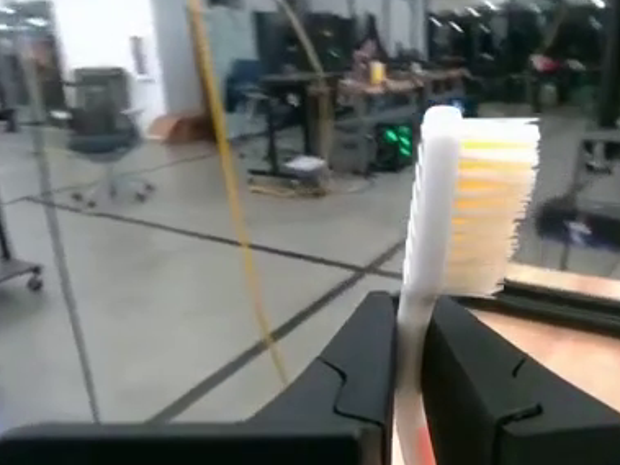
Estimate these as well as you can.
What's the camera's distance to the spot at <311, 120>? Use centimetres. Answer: 482.8 centimetres.
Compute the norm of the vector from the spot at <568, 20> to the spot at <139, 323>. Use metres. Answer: 5.339 metres.
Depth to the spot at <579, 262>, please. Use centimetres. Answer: 280.9 centimetres.
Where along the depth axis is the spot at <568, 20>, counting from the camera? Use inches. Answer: 213.8 inches.
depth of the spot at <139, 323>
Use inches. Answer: 100.3 inches.
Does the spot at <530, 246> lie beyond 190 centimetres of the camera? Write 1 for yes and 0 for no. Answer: 1
